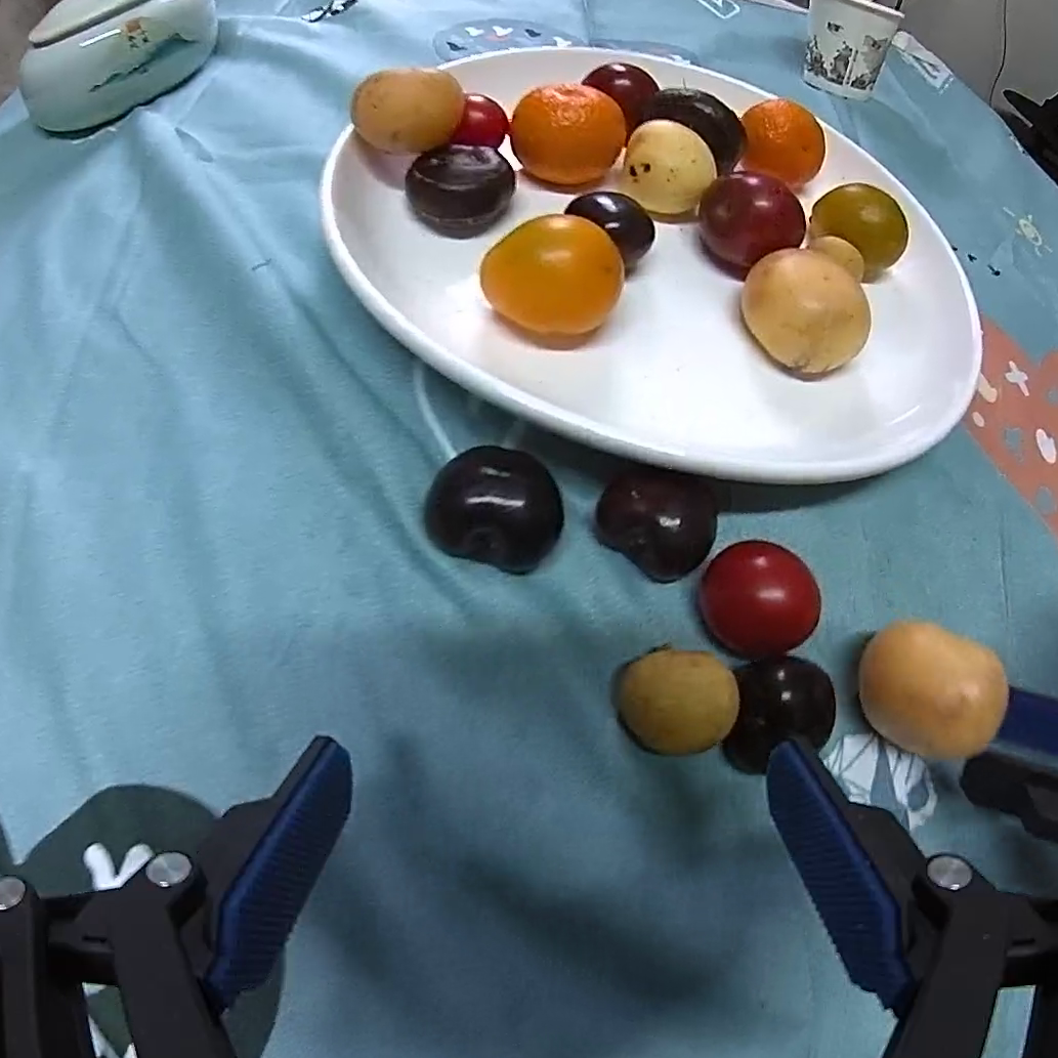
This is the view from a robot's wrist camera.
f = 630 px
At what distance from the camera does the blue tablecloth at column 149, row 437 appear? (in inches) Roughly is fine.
About 6 in.

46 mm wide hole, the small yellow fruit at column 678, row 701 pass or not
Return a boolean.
true

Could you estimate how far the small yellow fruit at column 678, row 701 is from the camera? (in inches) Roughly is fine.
Around 6 in.

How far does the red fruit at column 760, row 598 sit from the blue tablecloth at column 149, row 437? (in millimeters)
They're about 186 mm apart.

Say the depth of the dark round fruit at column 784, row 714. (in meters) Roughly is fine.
Approximately 0.15 m.

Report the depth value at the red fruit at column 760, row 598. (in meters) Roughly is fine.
About 0.15 m.

